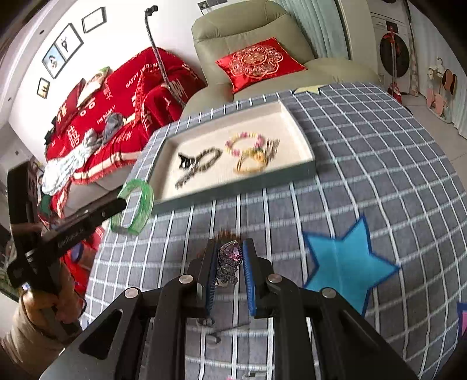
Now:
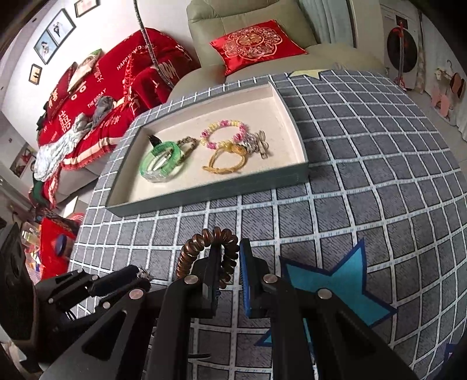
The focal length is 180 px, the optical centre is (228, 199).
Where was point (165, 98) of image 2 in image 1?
[177, 115]
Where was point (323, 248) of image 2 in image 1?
[334, 221]
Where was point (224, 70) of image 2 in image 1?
[231, 88]
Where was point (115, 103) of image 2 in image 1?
[125, 120]
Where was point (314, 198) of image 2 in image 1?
[322, 186]
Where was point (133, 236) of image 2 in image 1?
[168, 229]
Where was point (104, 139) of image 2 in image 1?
[116, 154]
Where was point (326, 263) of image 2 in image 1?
[337, 232]
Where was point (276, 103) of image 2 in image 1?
[286, 117]
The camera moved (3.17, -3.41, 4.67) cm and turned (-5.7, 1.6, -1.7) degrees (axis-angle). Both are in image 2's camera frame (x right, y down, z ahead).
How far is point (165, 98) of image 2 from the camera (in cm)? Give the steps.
Match in image 1: (177, 115)
Lens distortion: too large to triangulate
Depth ≈ 76.5 cm
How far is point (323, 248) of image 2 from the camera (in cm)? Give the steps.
Match in image 1: (334, 221)
Lens distortion: too large to triangulate
Depth ≈ 14.6 cm
